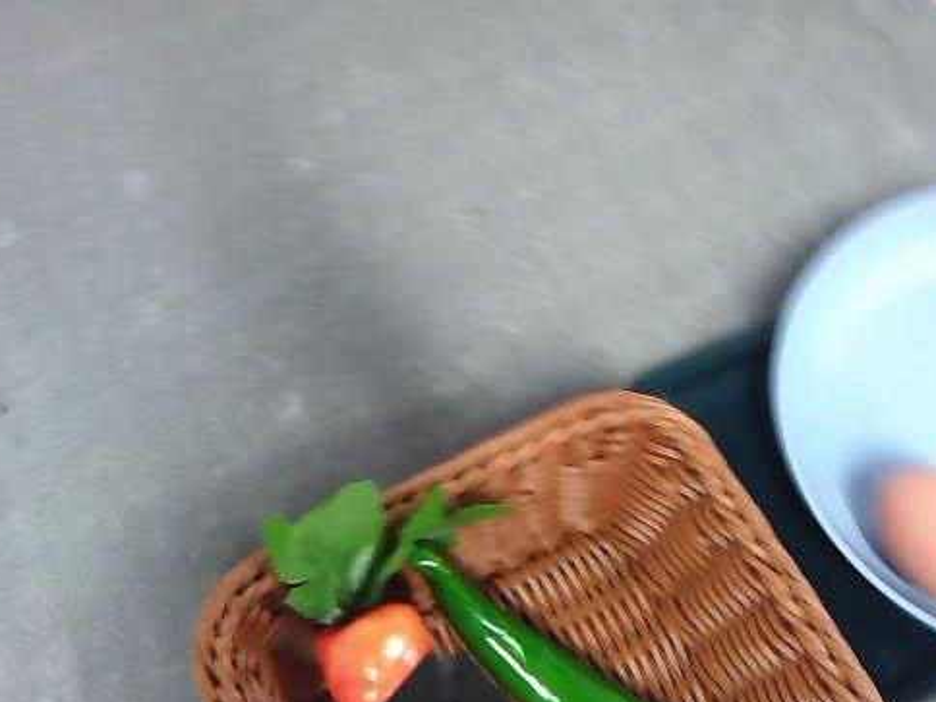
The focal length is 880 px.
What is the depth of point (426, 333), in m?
0.40
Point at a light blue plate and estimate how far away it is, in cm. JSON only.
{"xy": [911, 356], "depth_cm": 38.7}
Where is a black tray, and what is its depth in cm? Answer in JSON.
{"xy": [718, 381], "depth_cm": 38.7}
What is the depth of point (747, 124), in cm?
43.5
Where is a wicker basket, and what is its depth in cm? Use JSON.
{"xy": [633, 550], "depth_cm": 35.3}
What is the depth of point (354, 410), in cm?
39.1
